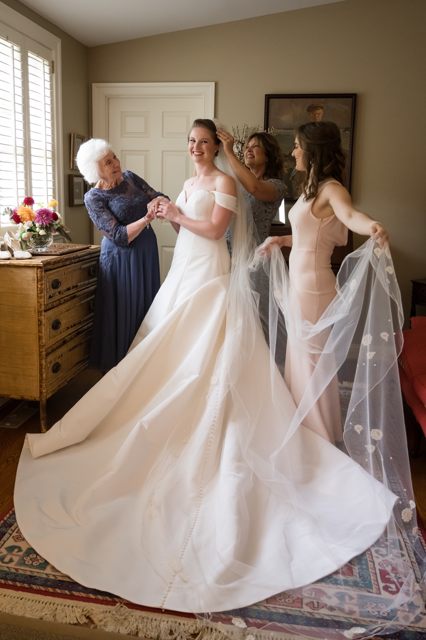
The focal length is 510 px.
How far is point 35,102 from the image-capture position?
397cm

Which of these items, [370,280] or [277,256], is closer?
[370,280]

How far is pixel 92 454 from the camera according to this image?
2422 mm

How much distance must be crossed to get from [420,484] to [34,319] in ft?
7.08

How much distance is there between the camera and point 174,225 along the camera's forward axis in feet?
9.65

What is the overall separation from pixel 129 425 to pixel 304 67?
150 inches

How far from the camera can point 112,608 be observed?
165 cm

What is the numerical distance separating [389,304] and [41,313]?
5.87 feet

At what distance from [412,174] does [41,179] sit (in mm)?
3323

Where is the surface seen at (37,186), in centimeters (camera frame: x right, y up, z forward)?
(-141, 107, 409)

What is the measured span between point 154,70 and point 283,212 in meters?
1.86

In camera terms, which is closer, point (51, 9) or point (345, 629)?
point (345, 629)

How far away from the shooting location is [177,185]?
5059mm

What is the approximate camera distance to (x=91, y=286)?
3402mm

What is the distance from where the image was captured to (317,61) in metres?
4.67

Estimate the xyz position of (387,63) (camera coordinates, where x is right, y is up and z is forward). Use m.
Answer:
(1.58, 2.31, 4.60)

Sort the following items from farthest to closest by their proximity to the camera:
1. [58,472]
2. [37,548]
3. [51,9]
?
1. [51,9]
2. [58,472]
3. [37,548]

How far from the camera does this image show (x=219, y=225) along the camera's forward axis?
2.63 metres

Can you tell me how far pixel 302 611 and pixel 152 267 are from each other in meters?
2.18

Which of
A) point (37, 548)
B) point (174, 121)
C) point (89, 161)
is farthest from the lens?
point (174, 121)

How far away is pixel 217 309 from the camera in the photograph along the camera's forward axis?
2.57 meters

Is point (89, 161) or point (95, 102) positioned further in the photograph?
point (95, 102)

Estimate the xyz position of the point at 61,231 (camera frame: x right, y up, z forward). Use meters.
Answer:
(-1.04, 0.61, 3.48)
